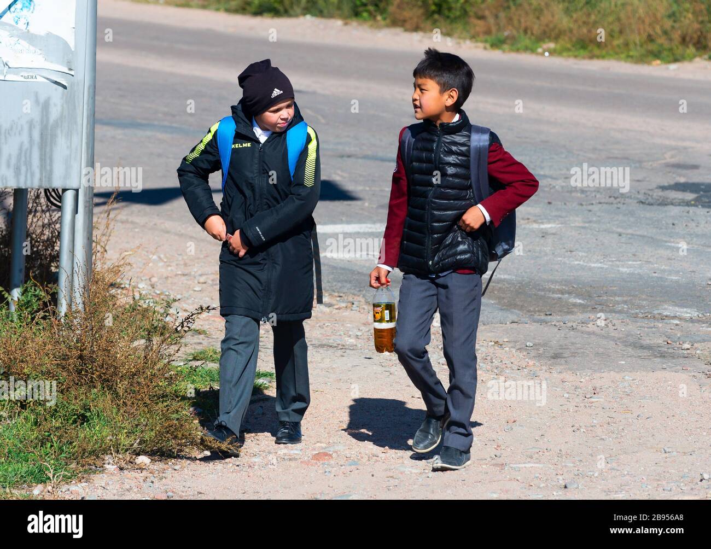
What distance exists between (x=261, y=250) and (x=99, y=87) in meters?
24.3

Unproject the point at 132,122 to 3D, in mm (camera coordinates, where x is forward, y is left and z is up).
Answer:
(28859, 3049, 2079)

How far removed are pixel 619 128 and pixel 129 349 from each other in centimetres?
1929

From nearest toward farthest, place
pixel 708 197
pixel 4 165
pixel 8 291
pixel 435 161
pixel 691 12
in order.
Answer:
1. pixel 435 161
2. pixel 4 165
3. pixel 8 291
4. pixel 708 197
5. pixel 691 12

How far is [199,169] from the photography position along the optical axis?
995 cm

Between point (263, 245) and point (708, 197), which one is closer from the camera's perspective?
point (263, 245)

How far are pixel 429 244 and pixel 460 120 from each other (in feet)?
1.86

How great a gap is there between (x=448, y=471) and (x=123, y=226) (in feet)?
32.7

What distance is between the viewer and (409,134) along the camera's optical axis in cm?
959

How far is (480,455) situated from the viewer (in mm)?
10047

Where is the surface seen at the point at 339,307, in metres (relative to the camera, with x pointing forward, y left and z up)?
(15.42, 0.11, -0.24)

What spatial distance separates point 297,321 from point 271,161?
880 mm

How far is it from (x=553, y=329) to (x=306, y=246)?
4.48m

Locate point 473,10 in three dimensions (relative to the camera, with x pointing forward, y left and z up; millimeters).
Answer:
(47062, -2623, 5873)

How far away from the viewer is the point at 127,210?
805 inches

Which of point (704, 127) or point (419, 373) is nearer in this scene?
point (419, 373)

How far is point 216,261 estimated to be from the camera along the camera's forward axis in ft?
57.2

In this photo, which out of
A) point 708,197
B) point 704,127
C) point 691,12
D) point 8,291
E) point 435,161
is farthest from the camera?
point 691,12

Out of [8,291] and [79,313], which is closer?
[79,313]

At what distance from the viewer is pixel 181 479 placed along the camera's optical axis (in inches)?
371

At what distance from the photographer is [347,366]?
1279cm

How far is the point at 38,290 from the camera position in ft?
40.1

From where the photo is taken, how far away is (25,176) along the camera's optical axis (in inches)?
440
